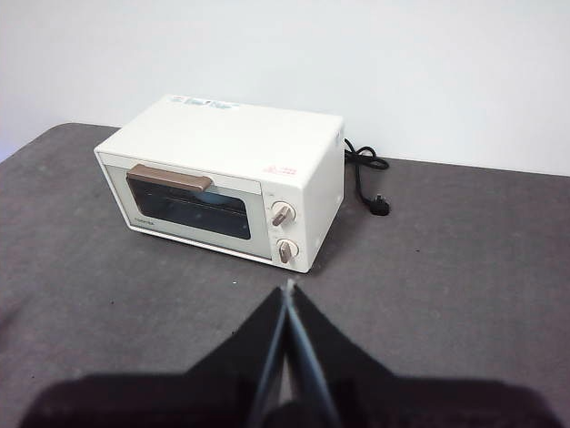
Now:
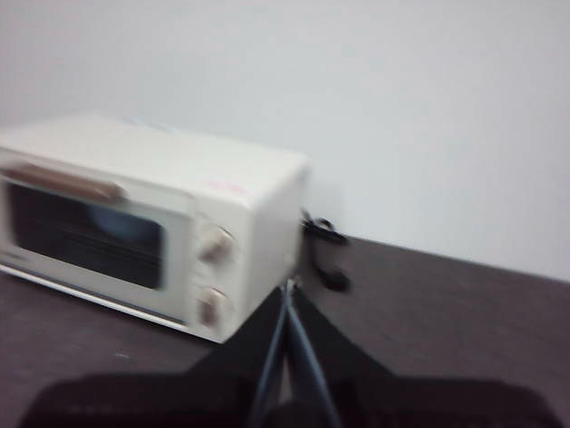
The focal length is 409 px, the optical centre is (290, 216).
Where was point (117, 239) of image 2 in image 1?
[214, 209]
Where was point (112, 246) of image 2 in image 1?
[211, 213]
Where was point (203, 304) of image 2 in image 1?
[280, 250]
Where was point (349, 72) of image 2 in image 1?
[376, 15]
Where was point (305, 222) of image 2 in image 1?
[350, 153]
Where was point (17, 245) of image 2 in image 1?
[144, 214]
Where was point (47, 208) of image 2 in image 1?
[162, 192]
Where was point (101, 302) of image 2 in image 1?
[210, 248]
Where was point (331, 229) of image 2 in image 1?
[373, 154]
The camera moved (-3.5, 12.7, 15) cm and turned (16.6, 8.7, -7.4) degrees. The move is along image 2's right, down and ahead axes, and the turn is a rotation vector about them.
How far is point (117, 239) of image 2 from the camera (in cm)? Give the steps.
In image 1: (214, 209)
Lens distortion: small
Without the rotation = (214, 209) rotated by (-16.6, -8.7, 7.4) degrees = (137, 318)
Shift in y = 318 − 239 = 79 px
Pixels from centre = 318 − 216 = 102 px
Depth = (focal length × move down − pixels from centre × move ahead) / shift = (409 × 12.7 − 102 × 15) / 79 = (5194.3 − 1530) / 79 = 3664.3 / 79 = 46.4 cm
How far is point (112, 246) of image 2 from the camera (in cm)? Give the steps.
In image 1: (211, 213)
Lens distortion: small
Without the rotation = (211, 213) rotated by (-16.6, -8.7, 7.4) degrees = (133, 322)
Shift in y = 322 − 246 = 76 px
Pixels from centre = 322 − 216 = 106 px
Depth = (focal length × move down − pixels from centre × move ahead) / shift = (409 × 12.7 − 106 × 15) / 76 = (5194.3 − 1590) / 76 = 3604.3 / 76 = 47.4 cm
